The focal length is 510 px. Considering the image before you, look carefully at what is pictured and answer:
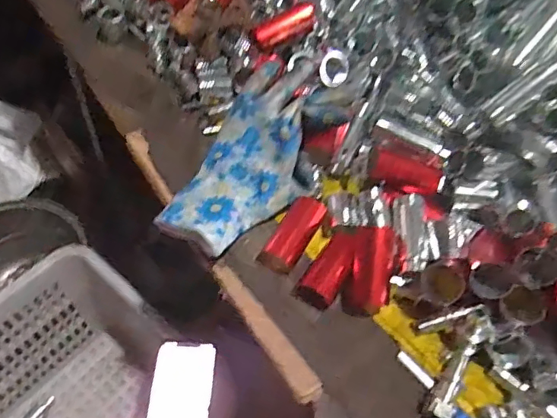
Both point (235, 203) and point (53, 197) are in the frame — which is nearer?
point (235, 203)

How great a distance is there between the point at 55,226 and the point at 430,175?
856 mm

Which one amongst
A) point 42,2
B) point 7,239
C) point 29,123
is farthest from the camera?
point 29,123

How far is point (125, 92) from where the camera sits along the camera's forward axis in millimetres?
573

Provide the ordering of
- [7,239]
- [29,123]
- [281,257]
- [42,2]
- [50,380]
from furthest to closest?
[29,123], [7,239], [50,380], [42,2], [281,257]

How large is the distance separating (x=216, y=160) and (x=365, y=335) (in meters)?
0.20

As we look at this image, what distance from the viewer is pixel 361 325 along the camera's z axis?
0.41 m

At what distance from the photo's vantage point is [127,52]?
1.904 ft

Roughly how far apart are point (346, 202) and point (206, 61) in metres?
0.22

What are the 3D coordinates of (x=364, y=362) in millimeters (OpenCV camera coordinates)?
(65, 117, 390)

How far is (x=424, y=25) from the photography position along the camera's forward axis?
525 millimetres

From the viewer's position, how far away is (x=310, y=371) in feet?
1.26

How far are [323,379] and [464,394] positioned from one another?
104 mm

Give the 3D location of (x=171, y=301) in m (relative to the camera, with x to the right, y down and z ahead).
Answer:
(-0.211, 0.182, 1.007)

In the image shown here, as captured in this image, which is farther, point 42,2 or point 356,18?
point 42,2

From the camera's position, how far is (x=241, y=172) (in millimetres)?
454

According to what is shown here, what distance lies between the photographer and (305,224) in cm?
42.6

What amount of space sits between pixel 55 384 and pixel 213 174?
67.1cm

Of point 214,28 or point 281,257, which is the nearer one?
point 281,257

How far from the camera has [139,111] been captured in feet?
1.91

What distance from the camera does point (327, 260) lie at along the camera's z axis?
0.41 metres

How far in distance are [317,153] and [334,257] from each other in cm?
9.7

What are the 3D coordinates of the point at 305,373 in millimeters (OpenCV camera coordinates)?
(20, 123, 382)
